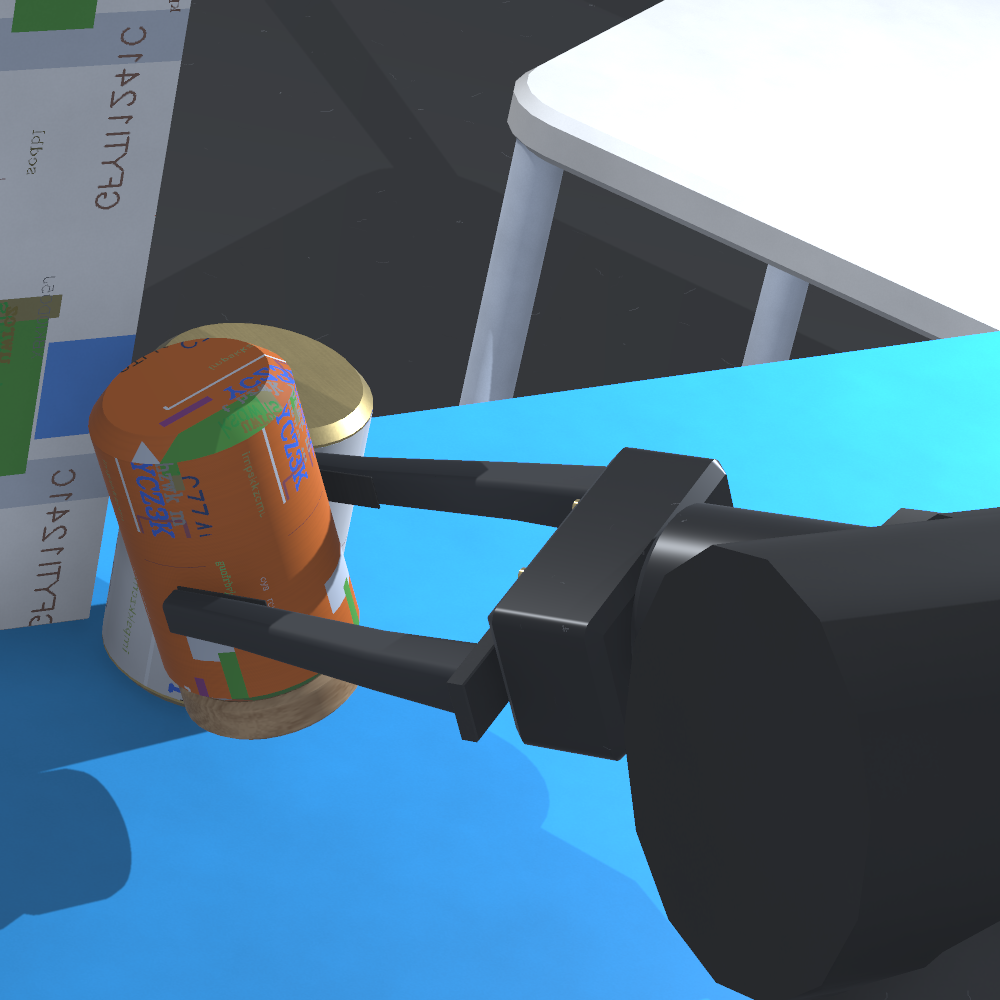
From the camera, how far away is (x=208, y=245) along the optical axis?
288.8 centimetres

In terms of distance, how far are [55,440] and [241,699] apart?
4.80 inches

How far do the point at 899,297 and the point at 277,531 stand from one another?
2.860 ft

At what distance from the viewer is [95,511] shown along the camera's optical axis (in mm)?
1334

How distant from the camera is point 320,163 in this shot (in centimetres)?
303.0

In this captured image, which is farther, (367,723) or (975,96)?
(975,96)

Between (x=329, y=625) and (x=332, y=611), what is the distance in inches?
2.21

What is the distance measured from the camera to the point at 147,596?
48.69 inches

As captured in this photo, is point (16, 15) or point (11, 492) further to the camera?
point (11, 492)

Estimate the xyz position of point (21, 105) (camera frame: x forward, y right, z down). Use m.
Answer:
(1.231, -0.146, -0.120)

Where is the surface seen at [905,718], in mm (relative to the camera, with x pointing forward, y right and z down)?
(849, 85, 46)

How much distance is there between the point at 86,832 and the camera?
4.129ft

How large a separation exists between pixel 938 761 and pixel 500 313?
1342 millimetres

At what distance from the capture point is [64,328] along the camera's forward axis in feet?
4.22

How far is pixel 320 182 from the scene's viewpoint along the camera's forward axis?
300.4cm

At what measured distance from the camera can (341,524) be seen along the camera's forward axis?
1.31 metres

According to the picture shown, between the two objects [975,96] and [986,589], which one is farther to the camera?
[975,96]
